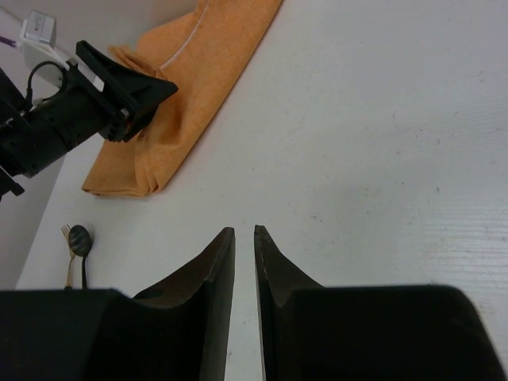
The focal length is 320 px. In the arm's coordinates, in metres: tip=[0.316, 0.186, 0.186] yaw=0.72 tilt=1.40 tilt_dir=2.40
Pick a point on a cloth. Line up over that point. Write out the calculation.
Cloth: pixel (191, 79)
Spot straight below the gripper: (352, 289)
Error right in the image ≈ -0.186 m
Error up in the image ≈ 0.327 m
Image right, in the arm's axes = (cos(yaw), sin(yaw)) = (cos(0.72), sin(0.72)) = (0.752, 0.659)
Image up, in the arm's axes = (-sin(yaw), cos(yaw)) = (-0.659, 0.752)
Move = error right · image right + error up · image up = -0.186 · (0.752, 0.659) + 0.327 · (-0.659, 0.752) = (-0.355, 0.123) m
Target = tip + move = (0.316, 0.186) + (-0.355, 0.123) = (-0.039, 0.309) m
Length of the move = √((-0.355)² + 0.123²) = 0.376 m
Lined up before moving (within 0.02 m)? 0.376 ≥ 0.02, so no
